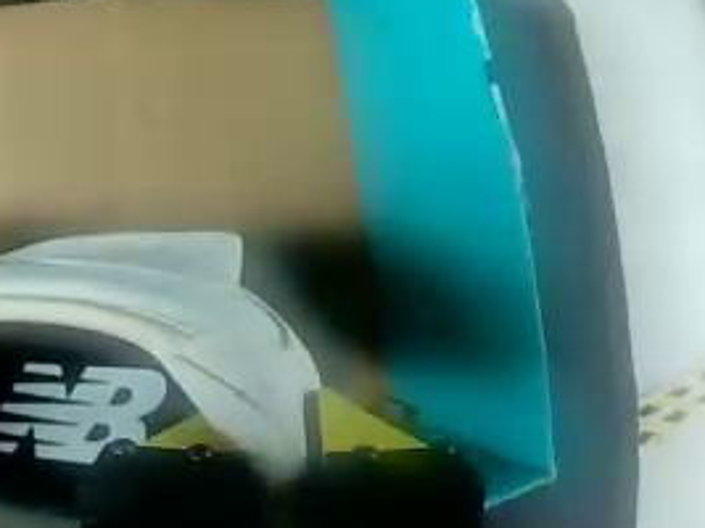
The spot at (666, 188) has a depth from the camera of 151 cm.
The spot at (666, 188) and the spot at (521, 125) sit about 141 cm from each other.
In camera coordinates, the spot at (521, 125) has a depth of 39 cm.
